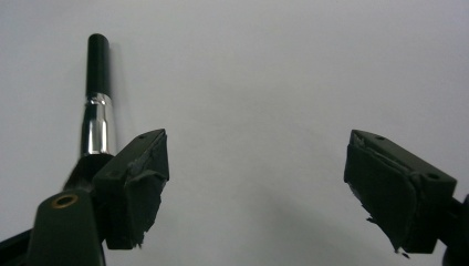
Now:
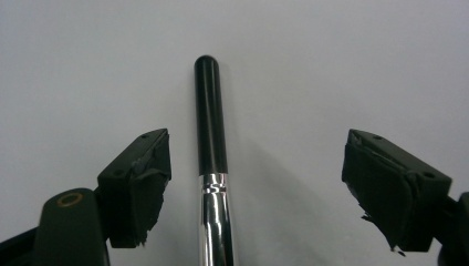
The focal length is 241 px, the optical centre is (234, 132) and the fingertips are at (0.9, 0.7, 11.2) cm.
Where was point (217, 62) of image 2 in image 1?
[107, 39]
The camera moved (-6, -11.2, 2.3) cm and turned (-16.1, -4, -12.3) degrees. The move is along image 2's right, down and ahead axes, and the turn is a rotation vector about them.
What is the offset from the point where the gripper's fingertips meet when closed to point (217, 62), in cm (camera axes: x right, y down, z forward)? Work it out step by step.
Same point in image 1: (107, 39)
Lens distortion: small
With the camera's turn undone = (107, 39) rotated by (16.1, 4, 12.3) degrees = (140, -75)
Disparity in y = -75 - 62 = -137 px
Pixels from centre = -75 - 132 = -207 px
Depth = (focal length * move down - pixels from centre * move ahead) / disparity = (241 * (-11.2) - (-207) * 2.3) / (-137) = (-2699.2 - (-476.1)) / (-137) = -2223.1 / (-137) = 16.2 cm
Right of the camera = (x - centre x) * depth / focal length = (217 - 234) * 16.2 / 241 = -1.1 cm
Down from the camera = (y - centre y) * depth / focal length = (62 - 132) * 16.2 / 241 = -4.7 cm
From the fingertips = (right, down, depth) - fingertips = (-1.1, -4.7, 16.2) - (0.9, 0.7, 11.2) = (-2.0, -5.4, 5.0) cm
Between the fingers? no
